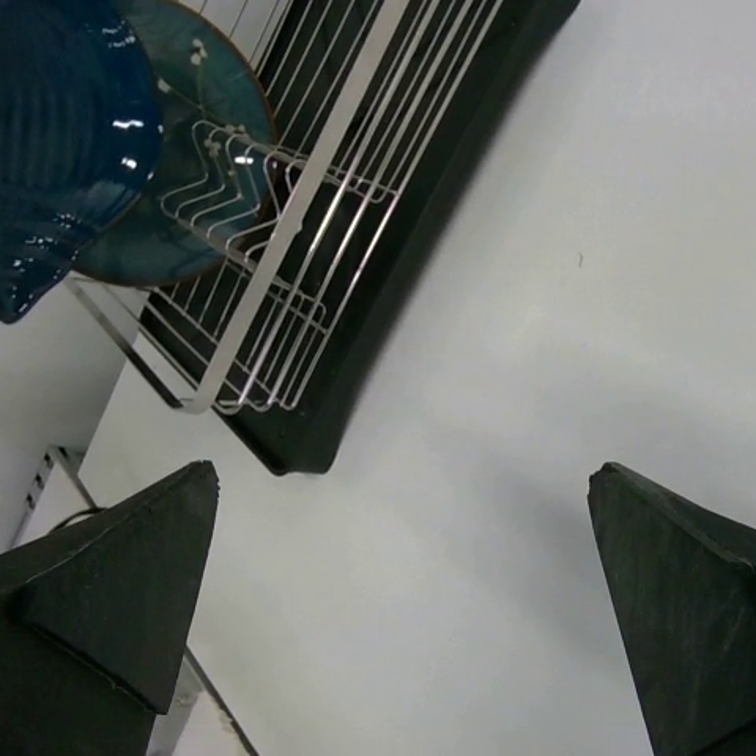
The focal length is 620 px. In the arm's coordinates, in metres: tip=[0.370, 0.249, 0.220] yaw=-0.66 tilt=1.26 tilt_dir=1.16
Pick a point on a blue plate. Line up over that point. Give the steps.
Blue plate: at (30, 117)
Going straight down, the gripper lands at: (675, 533)
Offset right in the picture ≈ -0.262 m
Offset up in the picture ≈ 0.240 m
Picture right, in the arm's axes = (cos(yaw), sin(yaw)) = (cos(-0.66), sin(-0.66)) = (0.790, -0.613)
Picture up, in the arm's axes = (-sin(yaw), cos(yaw)) = (0.613, 0.790)
Move = offset right · picture right + offset up · picture up = -0.262 · (0.790, -0.613) + 0.240 · (0.613, 0.790) = (-0.060, 0.350) m
Goal = tip + move = (0.370, 0.249) + (-0.060, 0.350) = (0.310, 0.599) m
Distance to move = √((-0.060)² + 0.350²) = 0.355 m
Lined up before moving (within 0.02 m)? 0.355 ≥ 0.02, so no
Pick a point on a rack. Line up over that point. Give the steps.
Rack: at (359, 74)
Going straight down, the gripper lands at: (675, 533)
Offset right in the picture ≈ -0.092 m
Offset up in the picture ≈ 0.243 m
Picture right, in the arm's axes = (cos(yaw), sin(yaw)) = (cos(-0.66), sin(-0.66)) = (0.790, -0.613)
Picture up, in the arm's axes = (-sin(yaw), cos(yaw)) = (0.613, 0.790)
Move = offset right · picture right + offset up · picture up = -0.092 · (0.790, -0.613) + 0.243 · (0.613, 0.790) = (0.076, 0.248) m
Goal = tip + move = (0.370, 0.249) + (0.076, 0.248) = (0.446, 0.497) m
Distance to move = √(0.076² + 0.248²) = 0.259 m
Lined up before moving (within 0.02 m)? 0.259 ≥ 0.02, so no
